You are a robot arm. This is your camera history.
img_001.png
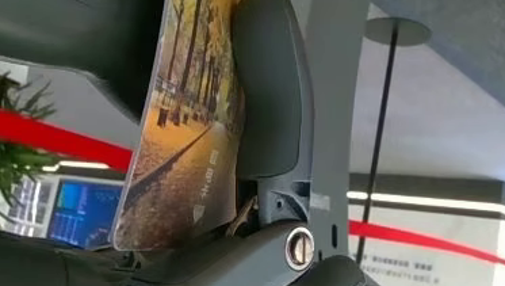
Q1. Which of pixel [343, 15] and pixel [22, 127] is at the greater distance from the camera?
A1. pixel [343, 15]

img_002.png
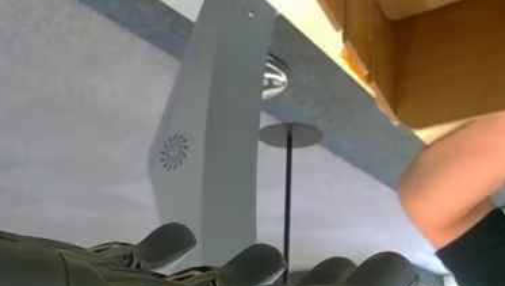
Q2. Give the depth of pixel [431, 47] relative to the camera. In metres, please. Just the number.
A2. 0.30

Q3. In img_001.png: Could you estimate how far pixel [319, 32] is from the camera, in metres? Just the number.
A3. 1.30

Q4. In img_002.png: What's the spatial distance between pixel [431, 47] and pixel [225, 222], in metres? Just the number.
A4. 1.12

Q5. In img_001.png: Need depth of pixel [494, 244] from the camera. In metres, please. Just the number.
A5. 5.12

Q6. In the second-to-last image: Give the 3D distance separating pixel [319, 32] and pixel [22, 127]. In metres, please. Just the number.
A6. 0.64

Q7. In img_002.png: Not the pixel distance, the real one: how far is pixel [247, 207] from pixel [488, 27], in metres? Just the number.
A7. 1.20

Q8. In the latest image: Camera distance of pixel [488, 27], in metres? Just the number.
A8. 0.28

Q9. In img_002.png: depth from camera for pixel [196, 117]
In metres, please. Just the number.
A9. 1.45

